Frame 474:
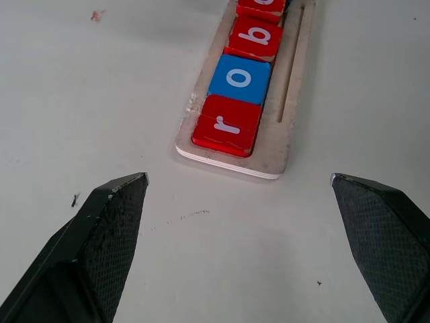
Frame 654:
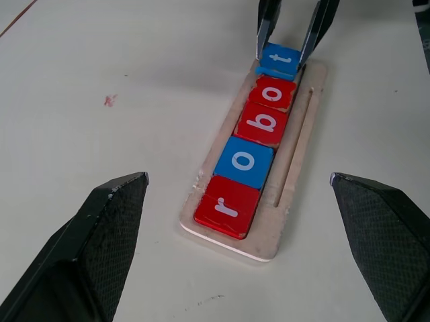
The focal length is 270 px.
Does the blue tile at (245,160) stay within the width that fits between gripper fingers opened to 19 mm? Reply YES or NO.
NO
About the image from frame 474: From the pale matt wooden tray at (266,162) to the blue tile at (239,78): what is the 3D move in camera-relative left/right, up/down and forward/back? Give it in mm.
12 mm left, 48 mm up and 14 mm forward
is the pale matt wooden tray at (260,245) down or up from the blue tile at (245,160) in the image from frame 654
down
